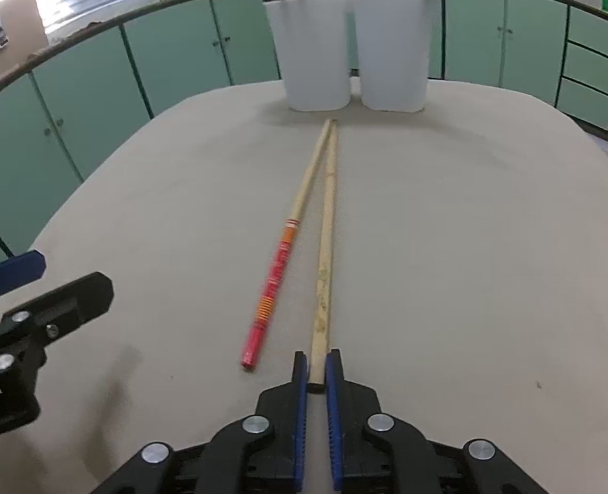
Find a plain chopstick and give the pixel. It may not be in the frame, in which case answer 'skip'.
(326, 244)
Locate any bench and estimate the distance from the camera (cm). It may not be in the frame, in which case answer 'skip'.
(502, 260), 15 centimeters
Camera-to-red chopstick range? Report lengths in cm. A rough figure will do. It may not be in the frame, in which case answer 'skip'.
16
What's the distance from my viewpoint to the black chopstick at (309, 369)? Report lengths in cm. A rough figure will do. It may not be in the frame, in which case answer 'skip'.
skip
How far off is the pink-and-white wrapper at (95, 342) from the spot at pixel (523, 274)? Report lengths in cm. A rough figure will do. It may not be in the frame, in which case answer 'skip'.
skip
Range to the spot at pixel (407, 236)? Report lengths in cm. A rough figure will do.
17
